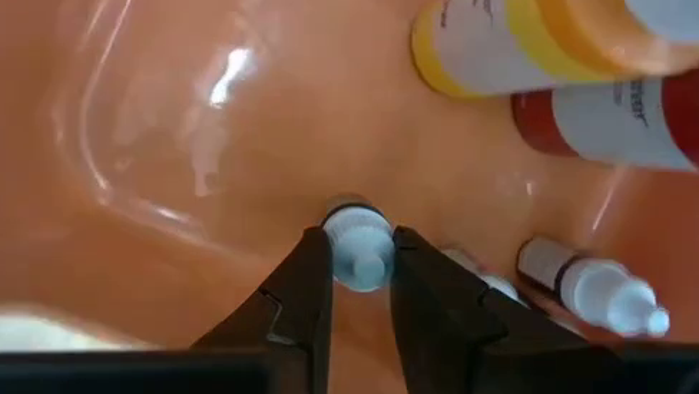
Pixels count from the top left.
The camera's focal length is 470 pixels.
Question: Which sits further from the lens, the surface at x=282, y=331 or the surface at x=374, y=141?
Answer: the surface at x=374, y=141

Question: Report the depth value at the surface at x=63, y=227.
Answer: approx. 0.121 m

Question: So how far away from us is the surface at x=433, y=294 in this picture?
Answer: approx. 0.078 m

